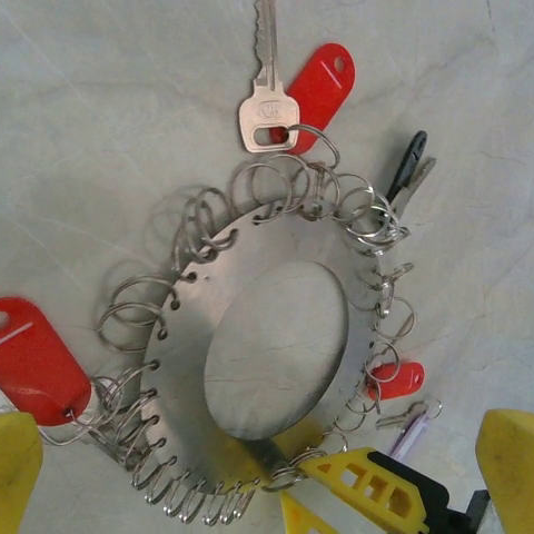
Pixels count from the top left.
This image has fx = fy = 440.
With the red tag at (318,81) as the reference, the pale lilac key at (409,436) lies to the right in the picture.
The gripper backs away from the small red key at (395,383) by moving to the left.
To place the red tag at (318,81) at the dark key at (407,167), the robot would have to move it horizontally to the right in the image.
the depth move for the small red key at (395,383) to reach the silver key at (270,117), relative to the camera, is closer
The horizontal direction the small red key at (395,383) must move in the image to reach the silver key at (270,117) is left.
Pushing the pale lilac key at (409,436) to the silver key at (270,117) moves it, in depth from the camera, closer
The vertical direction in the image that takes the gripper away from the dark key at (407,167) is down.
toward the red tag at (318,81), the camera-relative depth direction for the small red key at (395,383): closer
